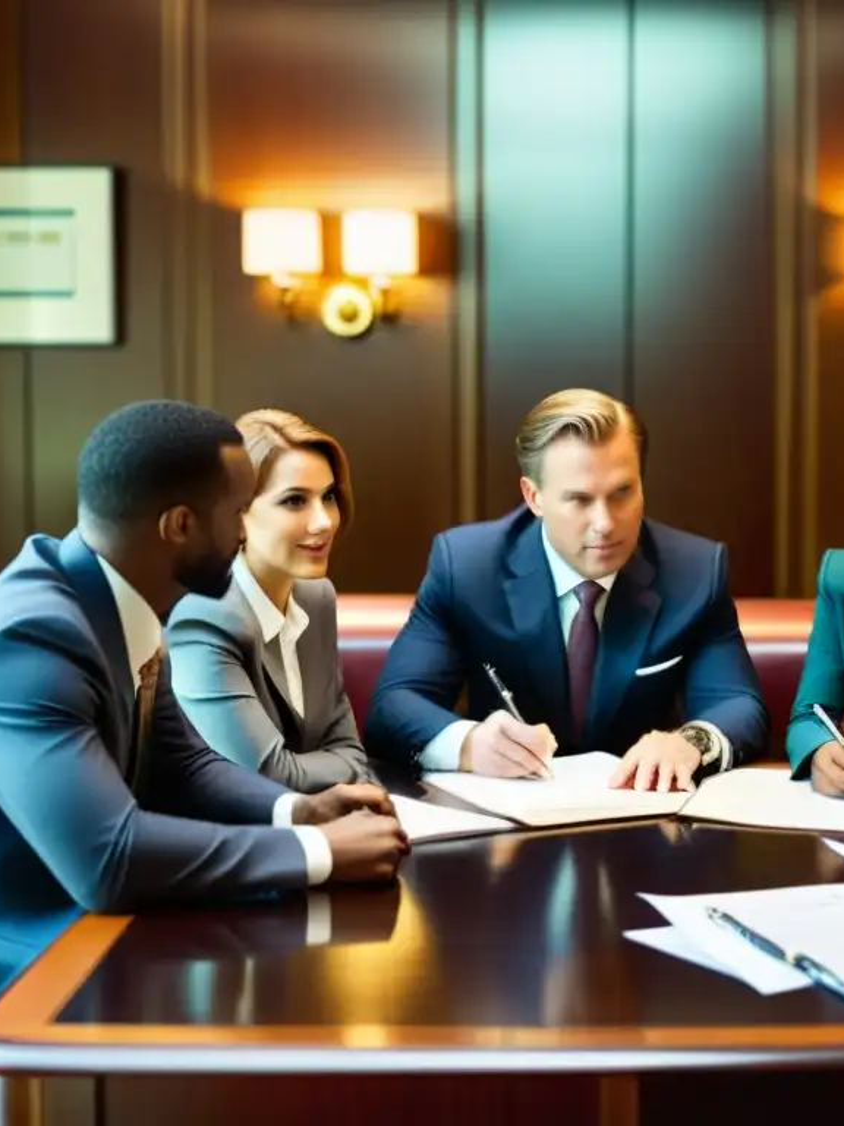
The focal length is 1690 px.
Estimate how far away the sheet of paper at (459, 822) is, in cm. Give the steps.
Endpoints: (389, 798), (513, 826)
Physical size ≈ 18.1 cm
Size in pixels = √((513 − 389)² + (826 − 798)²) = 127 px
Depth = focal length × physical size / size in pixels = 1690 × 18.1 / 127 = 240.9 cm
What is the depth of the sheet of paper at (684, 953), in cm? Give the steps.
Endpoints: (623, 935), (742, 978)
Physical size ≈ 13.5 cm
Size in pixels = √((742 − 623)² + (978 − 935)²) = 127 px
Depth = focal length × physical size / size in pixels = 1690 × 13.5 / 127 = 179.6 cm
